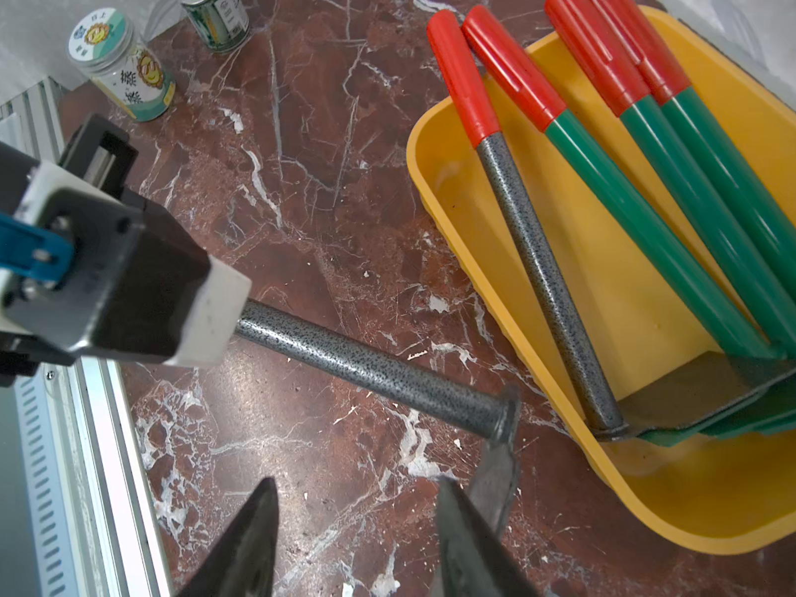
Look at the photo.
Is the red grip at (x=510, y=65) left or right of the gripper, and by how much?
Right 124 millimeters.
Is the gripper going to be short of the red grip at (x=510, y=65) even after moving 400 millimeters in the direction it points? Answer yes or no.
No.
Homework: in the wrist camera image, how far above or below the gripper axis is the red grip at (x=510, y=65)?
Up 126 millimeters.
